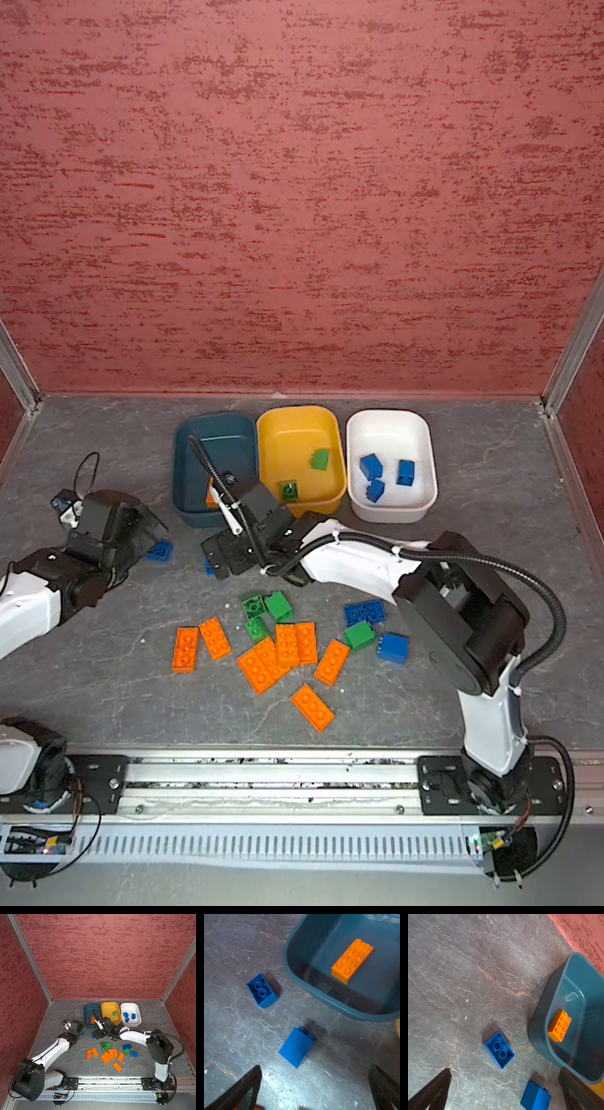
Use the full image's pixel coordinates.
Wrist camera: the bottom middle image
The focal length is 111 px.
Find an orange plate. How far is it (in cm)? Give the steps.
Pixel: (351, 960)
Edges: (343, 953), (360, 967)
Size in the image = √((360 - 343)² + (967 - 953)²) = 22 px
Actual size ≈ 3.3 cm
Depth = focal length × actual size / size in the image = 111 × 3.3 / 22 = 16.6 cm
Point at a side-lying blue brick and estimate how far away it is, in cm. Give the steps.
Pixel: (296, 1047)
Edges: (287, 1039), (307, 1053)
Size in the image = √((307 - 287)² + (1053 - 1039)²) = 24 px
Actual size ≈ 3.2 cm
Depth = focal length × actual size / size in the image = 111 × 3.2 / 24 = 14.8 cm
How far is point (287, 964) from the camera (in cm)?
13.5
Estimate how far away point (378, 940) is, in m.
0.195
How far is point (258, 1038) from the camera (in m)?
0.188
